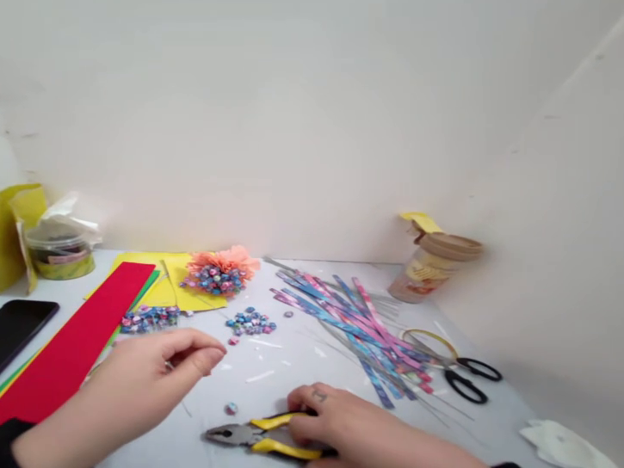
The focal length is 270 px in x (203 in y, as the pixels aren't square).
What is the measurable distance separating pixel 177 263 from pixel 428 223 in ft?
1.640

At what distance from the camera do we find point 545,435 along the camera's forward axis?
1.187 feet

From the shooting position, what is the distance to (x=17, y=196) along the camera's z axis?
0.318 metres

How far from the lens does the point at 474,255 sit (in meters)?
0.533

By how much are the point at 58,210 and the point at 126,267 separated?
182mm

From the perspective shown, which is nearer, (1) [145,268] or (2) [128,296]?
(2) [128,296]

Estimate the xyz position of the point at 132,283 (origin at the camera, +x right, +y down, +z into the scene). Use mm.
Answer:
(-308, 112, 398)

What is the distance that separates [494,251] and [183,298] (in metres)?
0.594

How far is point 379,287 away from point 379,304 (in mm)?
67

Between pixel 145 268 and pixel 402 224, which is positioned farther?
pixel 402 224

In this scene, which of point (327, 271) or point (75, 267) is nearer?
point (75, 267)

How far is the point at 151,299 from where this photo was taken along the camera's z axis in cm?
37.9

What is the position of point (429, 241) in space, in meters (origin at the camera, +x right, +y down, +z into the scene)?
(0.190, 0.022, 0.539)

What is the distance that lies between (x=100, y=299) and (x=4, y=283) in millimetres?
160

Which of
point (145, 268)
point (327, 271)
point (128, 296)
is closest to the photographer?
point (128, 296)

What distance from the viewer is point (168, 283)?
43.3cm

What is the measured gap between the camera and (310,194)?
3.539ft

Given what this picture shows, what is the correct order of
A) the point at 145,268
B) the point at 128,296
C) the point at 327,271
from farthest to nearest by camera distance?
the point at 327,271, the point at 145,268, the point at 128,296

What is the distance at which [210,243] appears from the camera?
0.643 m

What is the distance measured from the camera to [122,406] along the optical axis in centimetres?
12.4

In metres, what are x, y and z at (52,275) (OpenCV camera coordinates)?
(-0.446, 0.093, 0.365)

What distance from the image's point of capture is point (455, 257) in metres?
0.532

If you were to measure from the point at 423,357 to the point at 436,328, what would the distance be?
0.116 meters
